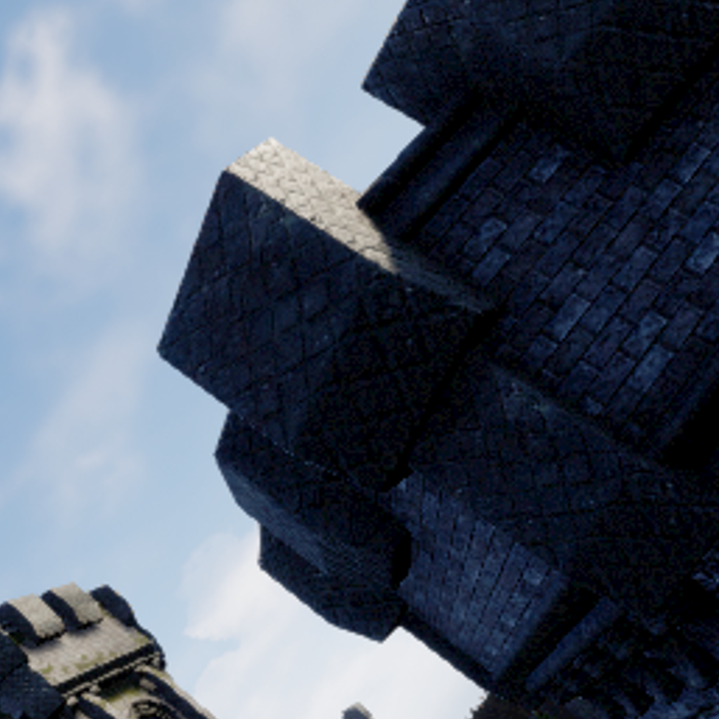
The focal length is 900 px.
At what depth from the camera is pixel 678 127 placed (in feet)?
20.8

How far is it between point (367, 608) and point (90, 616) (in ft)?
80.1

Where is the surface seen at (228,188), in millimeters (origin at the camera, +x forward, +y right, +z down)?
(5611, -798, -1008)

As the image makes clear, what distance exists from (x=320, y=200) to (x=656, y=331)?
2271 mm

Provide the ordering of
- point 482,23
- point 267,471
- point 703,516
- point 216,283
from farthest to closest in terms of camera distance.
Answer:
point 267,471, point 482,23, point 216,283, point 703,516

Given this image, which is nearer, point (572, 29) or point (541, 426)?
point (541, 426)

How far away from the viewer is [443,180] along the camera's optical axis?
20.0 feet

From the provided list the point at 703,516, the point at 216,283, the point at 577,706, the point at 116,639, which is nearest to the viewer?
the point at 703,516

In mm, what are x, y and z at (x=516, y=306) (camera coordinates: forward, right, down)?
(5727, 989, -313)

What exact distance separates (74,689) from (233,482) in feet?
77.1

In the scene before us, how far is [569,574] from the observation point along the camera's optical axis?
5.37 metres

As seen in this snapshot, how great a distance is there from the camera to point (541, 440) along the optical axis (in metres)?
5.30

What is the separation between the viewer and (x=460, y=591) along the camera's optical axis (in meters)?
7.86

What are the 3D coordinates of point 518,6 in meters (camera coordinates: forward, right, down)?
(6.19, 1.05, -2.27)

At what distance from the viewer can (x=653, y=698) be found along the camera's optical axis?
8152 mm

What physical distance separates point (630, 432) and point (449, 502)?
1.44 m

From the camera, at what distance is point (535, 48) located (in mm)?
6016

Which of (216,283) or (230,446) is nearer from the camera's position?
(216,283)

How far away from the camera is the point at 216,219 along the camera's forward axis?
568cm

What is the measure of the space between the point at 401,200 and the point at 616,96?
152cm

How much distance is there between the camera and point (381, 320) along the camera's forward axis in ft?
17.5

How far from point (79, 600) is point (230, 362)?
94.6 feet

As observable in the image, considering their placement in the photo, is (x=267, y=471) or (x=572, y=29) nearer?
(x=572, y=29)
